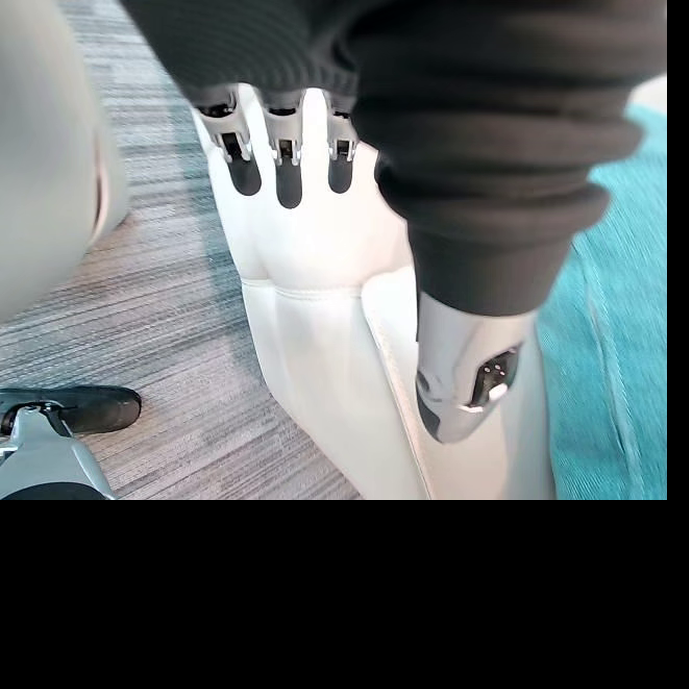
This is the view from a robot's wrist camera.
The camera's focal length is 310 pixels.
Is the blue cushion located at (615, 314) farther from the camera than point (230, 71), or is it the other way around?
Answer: The blue cushion located at (615, 314)
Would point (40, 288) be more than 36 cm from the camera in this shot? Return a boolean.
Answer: False
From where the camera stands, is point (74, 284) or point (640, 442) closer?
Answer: Point (640, 442)
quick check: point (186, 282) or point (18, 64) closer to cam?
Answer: Point (18, 64)
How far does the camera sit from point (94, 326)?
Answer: Approx. 49.2 cm
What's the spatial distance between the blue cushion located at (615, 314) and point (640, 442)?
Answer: Approx. 7.3 cm
